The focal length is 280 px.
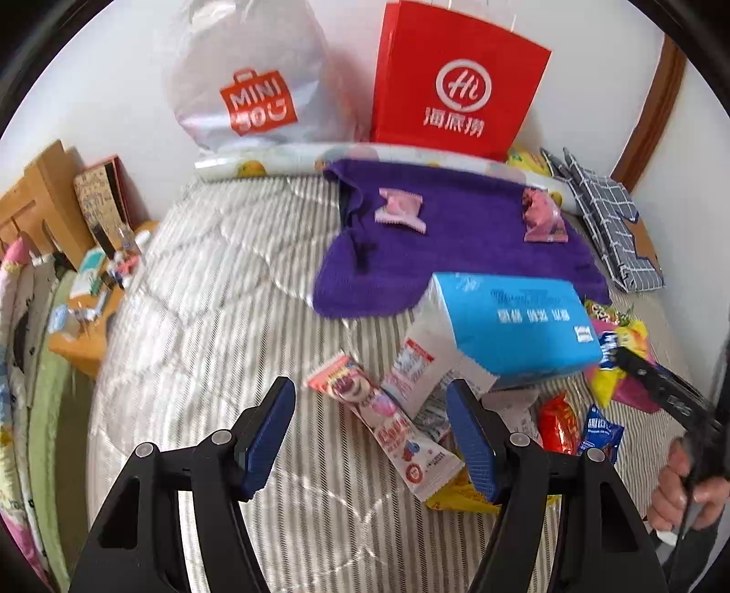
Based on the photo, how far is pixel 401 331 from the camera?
0.237 metres

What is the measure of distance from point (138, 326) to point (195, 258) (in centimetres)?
9.5

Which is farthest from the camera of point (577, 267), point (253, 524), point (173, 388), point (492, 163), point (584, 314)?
point (492, 163)

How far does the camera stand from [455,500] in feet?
0.484

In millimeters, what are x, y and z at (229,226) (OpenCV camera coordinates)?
(-163, -97, 285)

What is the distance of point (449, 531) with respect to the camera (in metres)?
0.150

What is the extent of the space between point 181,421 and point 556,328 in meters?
0.300

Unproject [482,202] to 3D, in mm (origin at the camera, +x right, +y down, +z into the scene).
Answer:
(160, -155, 360)

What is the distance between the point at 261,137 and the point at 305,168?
0.080 meters

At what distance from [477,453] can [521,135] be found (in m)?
0.635

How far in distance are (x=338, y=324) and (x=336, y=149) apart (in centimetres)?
23.8

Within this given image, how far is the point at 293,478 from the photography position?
16.2 cm

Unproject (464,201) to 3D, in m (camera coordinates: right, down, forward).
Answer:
(0.129, -0.151, 0.353)

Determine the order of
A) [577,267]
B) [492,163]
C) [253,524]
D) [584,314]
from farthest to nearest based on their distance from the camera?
[492,163] > [577,267] > [584,314] > [253,524]

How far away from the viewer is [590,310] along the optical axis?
0.259 meters

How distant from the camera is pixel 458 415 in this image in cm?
9.5

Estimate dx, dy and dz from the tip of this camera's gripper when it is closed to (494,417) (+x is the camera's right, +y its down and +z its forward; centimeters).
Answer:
(4.2, 0.1, -4.8)

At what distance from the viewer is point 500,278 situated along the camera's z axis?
20.7 cm

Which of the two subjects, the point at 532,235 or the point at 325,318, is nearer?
the point at 325,318

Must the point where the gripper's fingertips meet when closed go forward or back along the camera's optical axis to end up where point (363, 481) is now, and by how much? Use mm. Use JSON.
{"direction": "forward", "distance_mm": 37}

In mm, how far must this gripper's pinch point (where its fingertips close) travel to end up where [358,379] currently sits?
60

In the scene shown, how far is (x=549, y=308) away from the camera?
195mm

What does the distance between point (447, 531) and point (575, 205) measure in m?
0.549

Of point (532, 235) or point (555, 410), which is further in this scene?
point (532, 235)

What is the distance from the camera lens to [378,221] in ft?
1.001

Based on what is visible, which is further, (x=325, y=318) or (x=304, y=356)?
(x=325, y=318)

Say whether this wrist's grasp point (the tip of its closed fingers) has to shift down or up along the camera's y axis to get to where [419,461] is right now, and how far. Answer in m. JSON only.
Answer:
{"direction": "down", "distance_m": 0.056}
